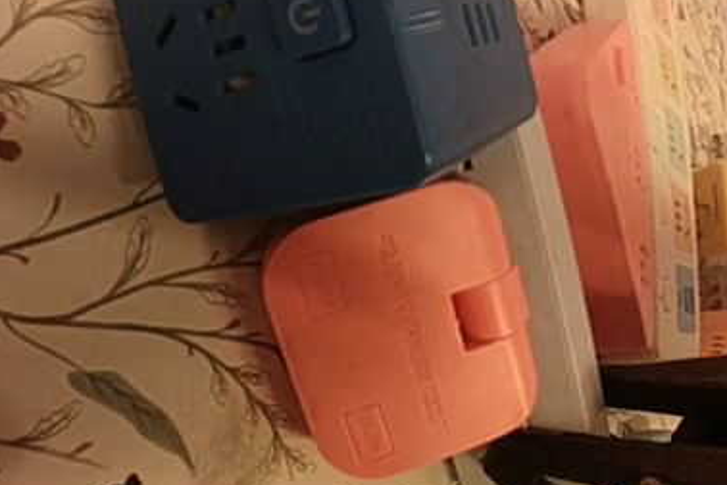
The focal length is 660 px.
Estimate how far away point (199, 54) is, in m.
0.114
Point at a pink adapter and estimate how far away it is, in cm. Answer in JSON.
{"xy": [397, 301], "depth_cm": 14.1}
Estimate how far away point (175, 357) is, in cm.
13.2
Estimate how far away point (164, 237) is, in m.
0.134
